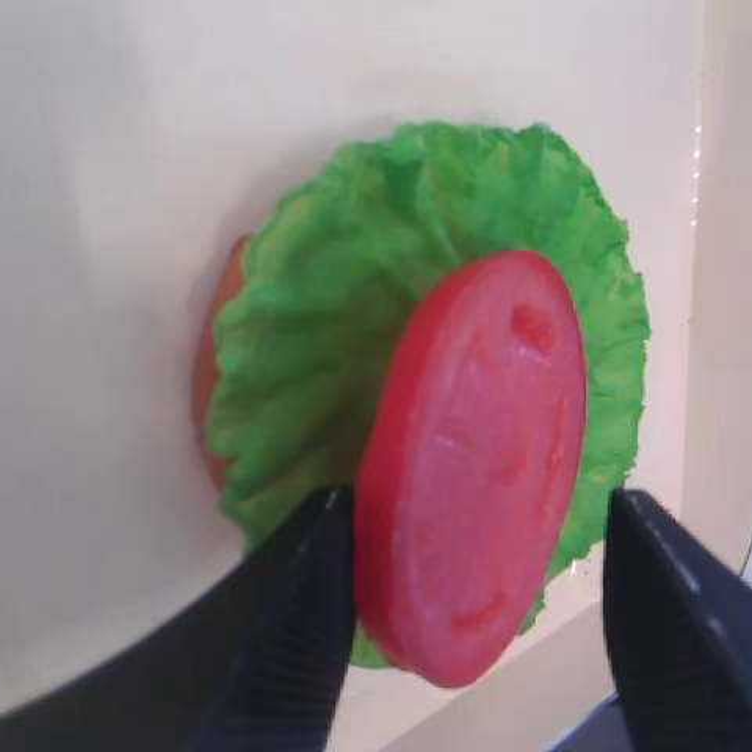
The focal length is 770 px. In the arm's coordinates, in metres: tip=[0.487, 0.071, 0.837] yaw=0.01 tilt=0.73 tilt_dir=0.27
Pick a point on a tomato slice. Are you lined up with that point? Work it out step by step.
Tomato slice: at (473, 461)
Spot straight below the gripper: (472, 513)
Offset right in the image ≈ 0.001 m
Offset up in the image ≈ 0.008 m
Image right, in the arm's axes = (cos(yaw), sin(yaw)) = (cos(0.01), sin(0.01)) = (1.000, 0.010)
Image up, in the arm's axes = (-sin(yaw), cos(yaw)) = (-0.010, 1.000)
Move = offset right × image right + offset up × image up = 0.001 × (1.000, 0.010) + 0.008 × (-0.010, 1.000) = (0.001, 0.008) m
Goal = tip + move = (0.487, 0.071) + (0.001, 0.008) = (0.488, 0.079) m
Distance to move = √(0.001² + 0.008²) = 0.008 m
Lined up (within 0.02 m)? 0.008 < 0.02, so yes
